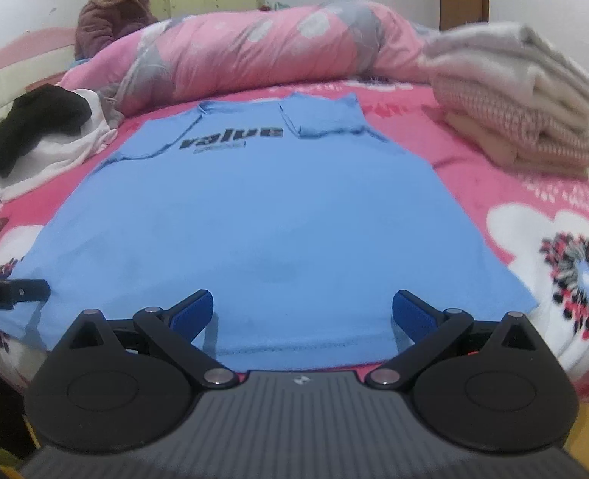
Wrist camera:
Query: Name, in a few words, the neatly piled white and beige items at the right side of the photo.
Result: A stack of folded cloths
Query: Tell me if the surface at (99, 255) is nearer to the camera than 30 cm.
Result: Yes.
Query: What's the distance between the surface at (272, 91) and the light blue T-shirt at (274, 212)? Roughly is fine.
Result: About 56 cm.
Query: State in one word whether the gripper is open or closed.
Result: Open
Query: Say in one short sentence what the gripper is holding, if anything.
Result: The gripper isn't holding anything.
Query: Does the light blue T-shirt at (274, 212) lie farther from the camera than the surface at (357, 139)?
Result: No.
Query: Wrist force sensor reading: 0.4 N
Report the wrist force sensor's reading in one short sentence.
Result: The wrist force sensor reads 0.4 N.
